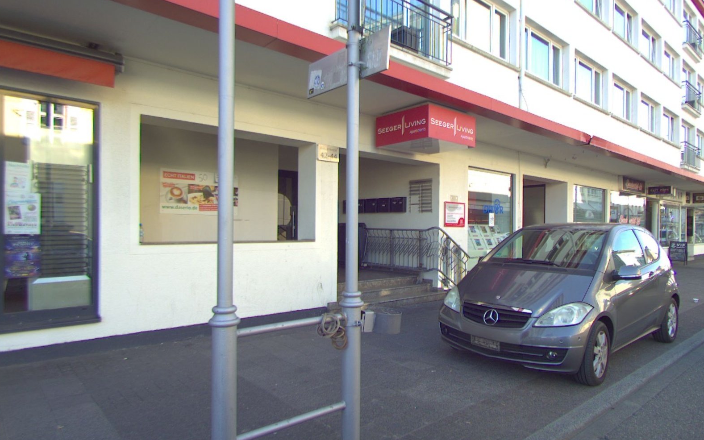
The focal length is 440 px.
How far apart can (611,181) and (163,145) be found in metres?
14.0

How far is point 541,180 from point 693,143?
15173 millimetres

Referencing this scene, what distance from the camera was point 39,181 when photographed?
4983 millimetres

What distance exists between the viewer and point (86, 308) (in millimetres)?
5090

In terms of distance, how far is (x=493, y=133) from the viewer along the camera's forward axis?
9321 millimetres

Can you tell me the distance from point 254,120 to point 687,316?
7821mm

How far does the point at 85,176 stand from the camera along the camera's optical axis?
205 inches

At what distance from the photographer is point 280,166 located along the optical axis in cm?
1075

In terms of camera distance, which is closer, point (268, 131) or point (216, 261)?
point (216, 261)

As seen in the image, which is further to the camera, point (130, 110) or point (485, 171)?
point (485, 171)

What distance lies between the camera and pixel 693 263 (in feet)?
59.5

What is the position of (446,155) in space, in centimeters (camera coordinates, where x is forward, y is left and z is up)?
(906, -194, 128)

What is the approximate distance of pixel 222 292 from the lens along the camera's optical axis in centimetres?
605

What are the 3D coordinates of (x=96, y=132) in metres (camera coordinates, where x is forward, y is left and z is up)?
(5.16, 2.87, 0.95)

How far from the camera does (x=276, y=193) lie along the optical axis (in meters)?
8.86

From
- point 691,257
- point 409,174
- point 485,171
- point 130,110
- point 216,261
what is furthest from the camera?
point 691,257

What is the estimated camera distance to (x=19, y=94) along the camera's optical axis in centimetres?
475

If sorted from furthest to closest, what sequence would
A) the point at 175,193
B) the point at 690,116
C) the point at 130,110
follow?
the point at 690,116, the point at 175,193, the point at 130,110

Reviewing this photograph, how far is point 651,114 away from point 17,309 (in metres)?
21.5

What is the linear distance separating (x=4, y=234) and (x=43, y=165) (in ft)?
2.61

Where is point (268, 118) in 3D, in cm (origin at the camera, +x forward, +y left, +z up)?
(646, 120, 139)

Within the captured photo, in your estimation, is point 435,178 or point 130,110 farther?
point 435,178

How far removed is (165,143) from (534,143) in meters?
7.89
